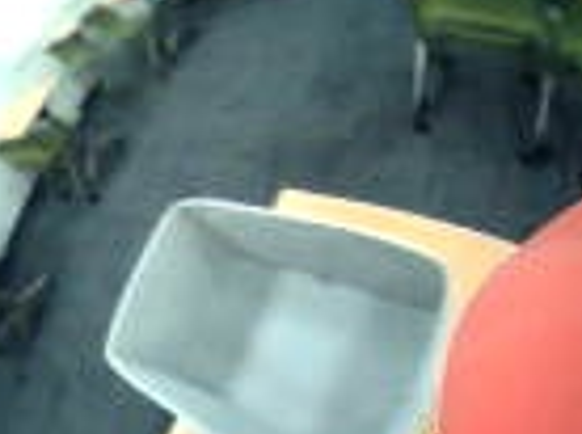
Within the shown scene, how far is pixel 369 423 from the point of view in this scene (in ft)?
1.159

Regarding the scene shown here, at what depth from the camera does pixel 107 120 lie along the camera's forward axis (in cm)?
220.4

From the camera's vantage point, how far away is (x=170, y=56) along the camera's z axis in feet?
7.647

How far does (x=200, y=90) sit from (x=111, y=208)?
36.33 inches

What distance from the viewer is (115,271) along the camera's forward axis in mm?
1505

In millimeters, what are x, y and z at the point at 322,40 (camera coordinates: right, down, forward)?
(235, -1019, 1878)

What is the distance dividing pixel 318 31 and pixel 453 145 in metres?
1.095

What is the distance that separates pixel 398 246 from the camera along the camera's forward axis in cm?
28.9

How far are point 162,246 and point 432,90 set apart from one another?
1501mm

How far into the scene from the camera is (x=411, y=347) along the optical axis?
1.261 feet

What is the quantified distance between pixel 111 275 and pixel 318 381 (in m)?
1.461

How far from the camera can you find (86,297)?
1.478 meters

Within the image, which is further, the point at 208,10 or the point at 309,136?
the point at 208,10

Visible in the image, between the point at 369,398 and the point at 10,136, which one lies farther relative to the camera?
the point at 10,136

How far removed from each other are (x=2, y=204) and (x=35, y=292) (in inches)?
35.20

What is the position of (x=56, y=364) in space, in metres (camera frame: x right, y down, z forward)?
(-1.227, 0.785, 1.322)

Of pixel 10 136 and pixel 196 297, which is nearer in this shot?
pixel 196 297

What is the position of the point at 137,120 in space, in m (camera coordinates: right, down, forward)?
(-0.992, -0.706, 2.063)

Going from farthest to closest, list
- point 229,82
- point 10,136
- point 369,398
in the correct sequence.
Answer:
point 229,82 → point 10,136 → point 369,398

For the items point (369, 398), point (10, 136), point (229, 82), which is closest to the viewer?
point (369, 398)

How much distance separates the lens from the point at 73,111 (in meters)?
2.317

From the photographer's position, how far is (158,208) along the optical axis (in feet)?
5.299

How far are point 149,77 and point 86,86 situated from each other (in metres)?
0.655
